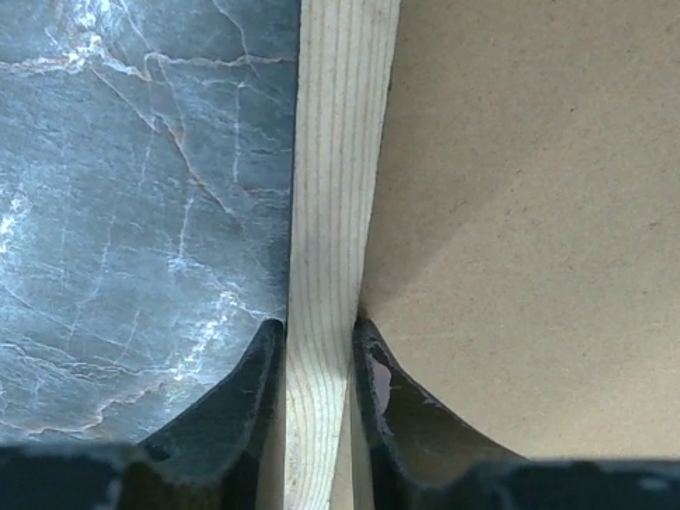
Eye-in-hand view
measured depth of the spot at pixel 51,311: 15.4cm
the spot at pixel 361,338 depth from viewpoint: 12.6cm
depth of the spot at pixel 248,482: 6.1cm
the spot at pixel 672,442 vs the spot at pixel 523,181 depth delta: 5.7cm
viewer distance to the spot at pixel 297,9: 11.1cm
